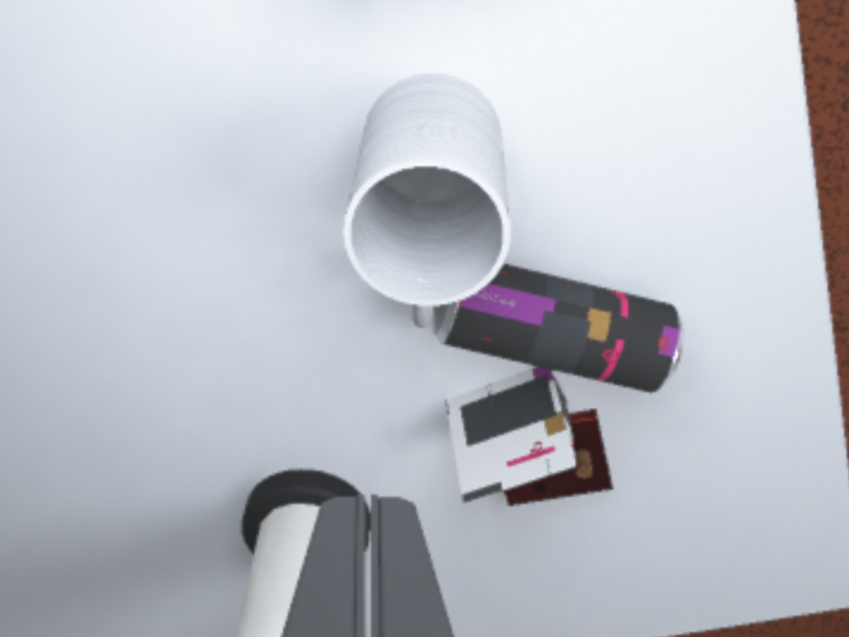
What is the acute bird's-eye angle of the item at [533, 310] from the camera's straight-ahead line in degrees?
About 78 degrees.
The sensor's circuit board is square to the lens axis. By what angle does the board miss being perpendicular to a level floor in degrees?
About 56 degrees.
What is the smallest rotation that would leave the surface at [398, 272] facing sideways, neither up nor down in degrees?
About 0 degrees.
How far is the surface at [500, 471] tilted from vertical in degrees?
About 21 degrees.
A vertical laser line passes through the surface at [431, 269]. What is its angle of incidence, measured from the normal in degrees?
About 90 degrees.
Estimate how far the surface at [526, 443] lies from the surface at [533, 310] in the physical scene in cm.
About 10 cm.
